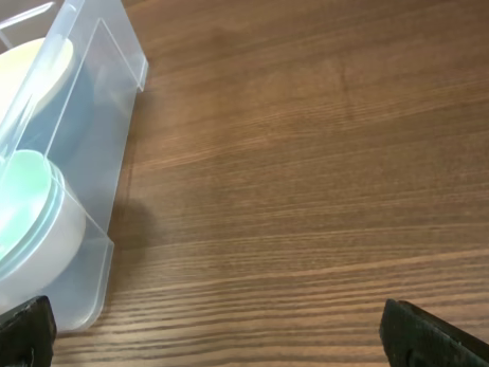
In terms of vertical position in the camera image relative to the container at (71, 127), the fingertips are further down.
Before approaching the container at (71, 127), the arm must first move 12 centimetres to the left and 1 centimetre up.
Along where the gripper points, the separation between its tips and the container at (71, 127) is 18 centimetres.
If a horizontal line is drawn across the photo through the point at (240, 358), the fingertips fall above it.
